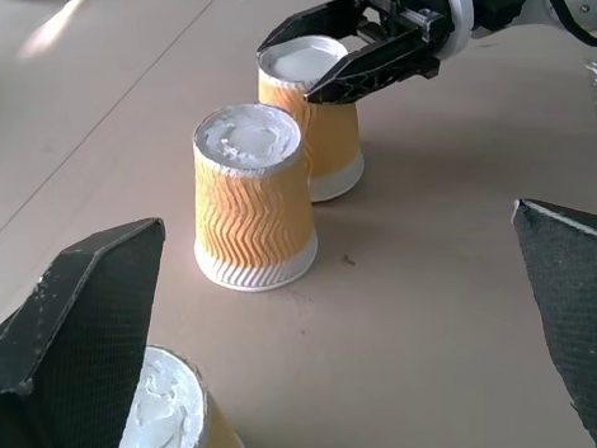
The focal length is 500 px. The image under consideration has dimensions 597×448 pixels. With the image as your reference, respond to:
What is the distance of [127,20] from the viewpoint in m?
0.472

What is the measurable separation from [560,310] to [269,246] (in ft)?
0.624

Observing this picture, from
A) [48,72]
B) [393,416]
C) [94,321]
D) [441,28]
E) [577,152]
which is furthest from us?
[48,72]

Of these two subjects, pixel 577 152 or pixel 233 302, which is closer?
pixel 233 302

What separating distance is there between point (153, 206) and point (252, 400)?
14.2cm

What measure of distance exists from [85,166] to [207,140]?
14.1cm

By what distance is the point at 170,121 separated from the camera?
374mm

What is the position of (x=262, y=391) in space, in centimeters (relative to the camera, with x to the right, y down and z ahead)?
(-1.7, 7.9, 24.0)

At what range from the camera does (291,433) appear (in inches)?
8.97

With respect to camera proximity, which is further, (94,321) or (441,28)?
(441,28)

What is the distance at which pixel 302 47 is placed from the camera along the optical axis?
11.52 inches

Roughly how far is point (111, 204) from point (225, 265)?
0.095 meters

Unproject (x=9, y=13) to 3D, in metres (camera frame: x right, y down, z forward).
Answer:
(-0.286, -0.209, 0.478)

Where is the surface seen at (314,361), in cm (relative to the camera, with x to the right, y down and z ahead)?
(0.8, 6.8, 25.2)

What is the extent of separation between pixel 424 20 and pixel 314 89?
71mm

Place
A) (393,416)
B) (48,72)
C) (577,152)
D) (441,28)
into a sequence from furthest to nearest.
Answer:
(48,72), (577,152), (441,28), (393,416)

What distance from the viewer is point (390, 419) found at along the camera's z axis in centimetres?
23.4

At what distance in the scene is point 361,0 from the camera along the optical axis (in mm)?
302

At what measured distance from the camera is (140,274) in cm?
8.6

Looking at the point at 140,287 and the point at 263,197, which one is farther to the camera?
the point at 263,197

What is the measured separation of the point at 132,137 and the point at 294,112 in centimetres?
14.4

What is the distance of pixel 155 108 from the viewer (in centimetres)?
38.4

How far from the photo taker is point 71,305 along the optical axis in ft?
0.211
